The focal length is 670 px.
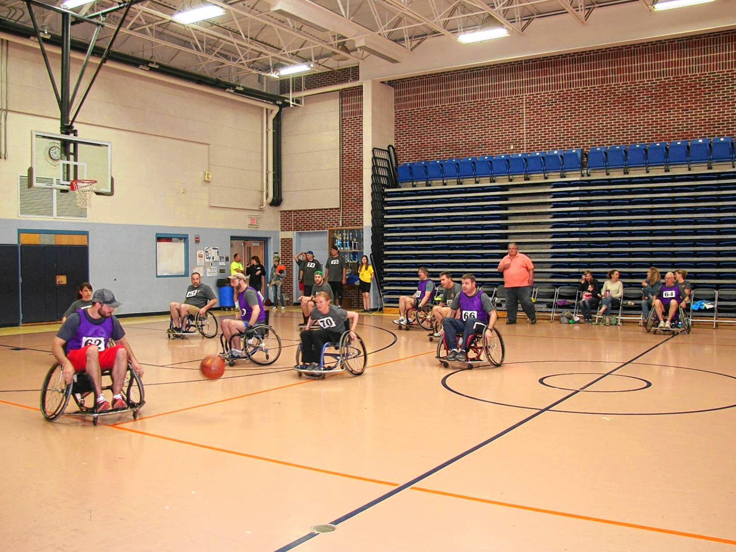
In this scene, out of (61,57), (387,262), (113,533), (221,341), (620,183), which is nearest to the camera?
(113,533)

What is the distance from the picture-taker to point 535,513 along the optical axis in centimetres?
352

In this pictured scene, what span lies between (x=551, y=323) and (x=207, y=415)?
30.8 feet

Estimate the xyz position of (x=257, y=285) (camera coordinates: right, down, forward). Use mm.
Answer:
(-2741, 242, 16579)

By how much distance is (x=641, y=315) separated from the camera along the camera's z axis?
13684 mm

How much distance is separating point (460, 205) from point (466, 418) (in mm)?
11137

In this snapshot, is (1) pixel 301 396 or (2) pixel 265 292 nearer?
(1) pixel 301 396

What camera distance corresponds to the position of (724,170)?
1340 cm

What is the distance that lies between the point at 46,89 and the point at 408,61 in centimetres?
829

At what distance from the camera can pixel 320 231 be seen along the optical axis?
18.6m

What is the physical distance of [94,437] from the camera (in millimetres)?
5092

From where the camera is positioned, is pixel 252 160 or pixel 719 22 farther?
pixel 252 160

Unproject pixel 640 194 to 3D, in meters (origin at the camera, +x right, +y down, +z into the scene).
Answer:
(5.79, -1.74, 14.31)

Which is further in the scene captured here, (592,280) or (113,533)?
(592,280)

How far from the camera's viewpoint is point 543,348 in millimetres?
9898

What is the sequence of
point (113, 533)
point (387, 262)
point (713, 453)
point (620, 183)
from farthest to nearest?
point (387, 262), point (620, 183), point (713, 453), point (113, 533)

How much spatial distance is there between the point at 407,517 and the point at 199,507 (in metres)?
1.13

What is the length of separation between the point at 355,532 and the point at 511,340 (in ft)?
26.0

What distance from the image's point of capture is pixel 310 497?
379 cm

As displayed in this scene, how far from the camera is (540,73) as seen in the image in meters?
15.8

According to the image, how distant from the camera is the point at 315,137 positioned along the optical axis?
18.4 metres

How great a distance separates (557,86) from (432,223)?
4331 millimetres

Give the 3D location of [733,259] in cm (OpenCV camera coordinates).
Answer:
(716, -31, 1323)
